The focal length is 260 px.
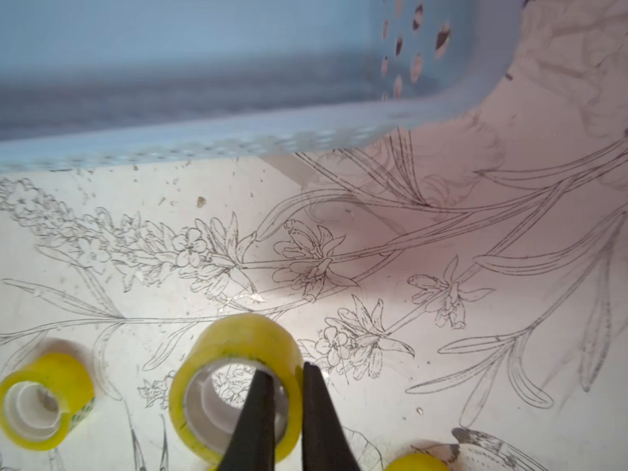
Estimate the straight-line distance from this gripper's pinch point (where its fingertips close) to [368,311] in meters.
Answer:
0.074

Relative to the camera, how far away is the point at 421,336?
161mm

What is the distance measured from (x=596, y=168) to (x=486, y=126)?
2.39 inches

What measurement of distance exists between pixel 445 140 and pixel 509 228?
0.058 metres

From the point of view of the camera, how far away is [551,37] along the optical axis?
14.5cm

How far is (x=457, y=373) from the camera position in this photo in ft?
0.536

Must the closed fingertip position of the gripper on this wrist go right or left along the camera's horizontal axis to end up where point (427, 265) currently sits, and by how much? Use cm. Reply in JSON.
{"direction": "right", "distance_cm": 7.1}

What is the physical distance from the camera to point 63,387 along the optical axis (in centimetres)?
14.6

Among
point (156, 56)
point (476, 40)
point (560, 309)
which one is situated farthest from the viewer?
point (560, 309)

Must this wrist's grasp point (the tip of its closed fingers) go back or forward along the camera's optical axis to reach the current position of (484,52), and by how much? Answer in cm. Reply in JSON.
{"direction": "back", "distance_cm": 3.1}

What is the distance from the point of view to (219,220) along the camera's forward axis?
15.1cm

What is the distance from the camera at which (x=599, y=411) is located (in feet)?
0.549

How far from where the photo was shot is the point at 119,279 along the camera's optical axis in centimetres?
15.3

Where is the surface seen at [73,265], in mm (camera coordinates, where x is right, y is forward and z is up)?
(-149, 151, -18)

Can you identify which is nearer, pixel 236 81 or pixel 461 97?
pixel 461 97

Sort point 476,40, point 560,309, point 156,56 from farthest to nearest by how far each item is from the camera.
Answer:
1. point 560,309
2. point 156,56
3. point 476,40

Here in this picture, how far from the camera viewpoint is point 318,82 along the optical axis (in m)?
0.142

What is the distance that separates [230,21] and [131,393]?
21.6 centimetres

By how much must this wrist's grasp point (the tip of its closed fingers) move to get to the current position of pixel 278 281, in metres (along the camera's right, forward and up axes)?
(-0.014, 0.060, 0.024)

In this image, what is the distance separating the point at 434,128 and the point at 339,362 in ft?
0.443

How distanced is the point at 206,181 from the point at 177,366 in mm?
109

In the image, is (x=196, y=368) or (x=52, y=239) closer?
(x=196, y=368)

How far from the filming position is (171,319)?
6.15 inches

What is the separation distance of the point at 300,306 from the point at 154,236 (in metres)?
0.096

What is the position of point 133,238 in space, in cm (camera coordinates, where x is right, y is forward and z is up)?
(-10.9, 15.0, -0.2)

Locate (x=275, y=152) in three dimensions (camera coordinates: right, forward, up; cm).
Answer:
(-2.2, 14.7, 4.4)

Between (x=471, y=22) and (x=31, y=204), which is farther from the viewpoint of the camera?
(x=31, y=204)
